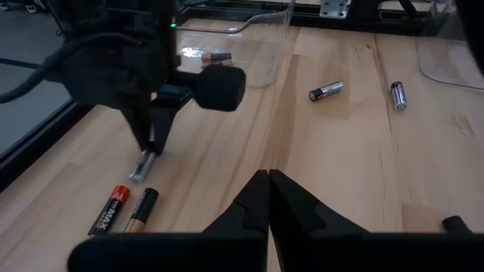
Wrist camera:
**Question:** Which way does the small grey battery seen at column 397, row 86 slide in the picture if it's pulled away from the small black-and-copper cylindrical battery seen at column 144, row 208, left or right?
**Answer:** right

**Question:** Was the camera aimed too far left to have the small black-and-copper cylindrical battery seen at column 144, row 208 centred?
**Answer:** no

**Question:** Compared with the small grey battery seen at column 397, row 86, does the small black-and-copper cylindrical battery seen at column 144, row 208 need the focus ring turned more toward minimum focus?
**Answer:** yes

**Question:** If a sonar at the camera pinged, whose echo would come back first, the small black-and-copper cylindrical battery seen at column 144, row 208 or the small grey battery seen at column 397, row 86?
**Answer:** the small black-and-copper cylindrical battery

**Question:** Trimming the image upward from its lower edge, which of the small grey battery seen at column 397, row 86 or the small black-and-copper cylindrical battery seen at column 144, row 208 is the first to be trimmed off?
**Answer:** the small black-and-copper cylindrical battery

